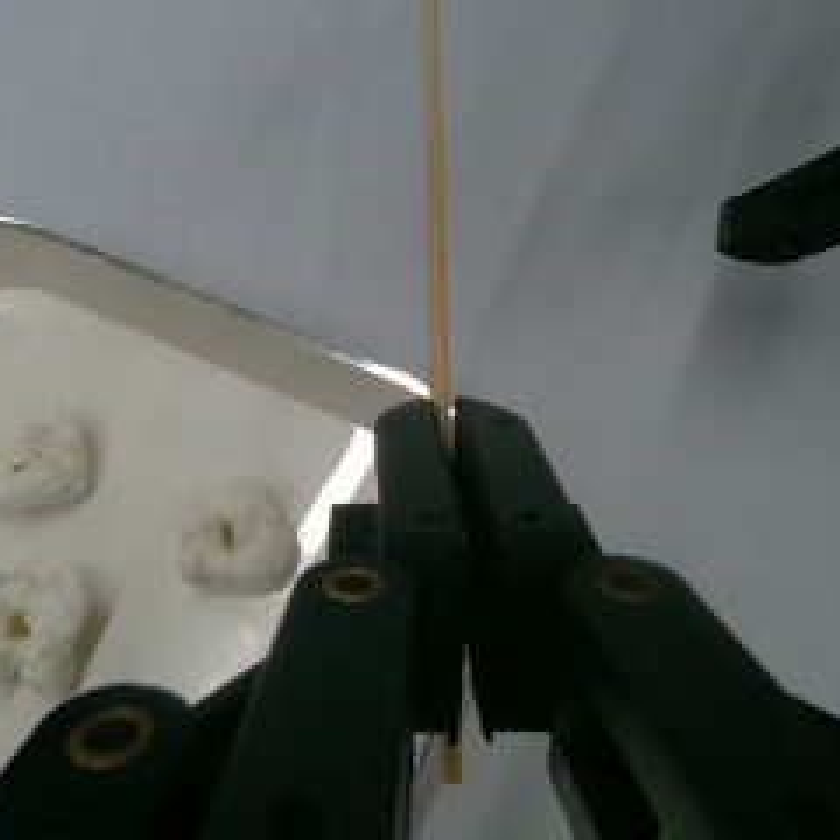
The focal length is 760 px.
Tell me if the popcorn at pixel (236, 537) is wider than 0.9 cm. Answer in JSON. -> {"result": true}
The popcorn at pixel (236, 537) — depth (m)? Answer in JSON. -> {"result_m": 0.148}
